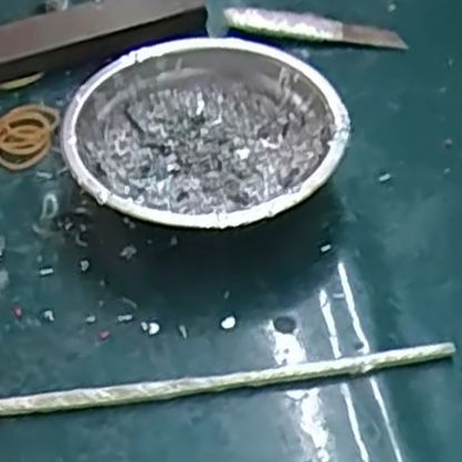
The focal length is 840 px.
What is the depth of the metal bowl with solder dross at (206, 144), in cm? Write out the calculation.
Opposite edges: (60, 132), (350, 132)
Physical span: about 13.8 cm
Apparent span = 350 - 60 = 290 px
Depth = focal length * physical span / apparent span = 840 * 13.8 / 290 = 40.0 cm
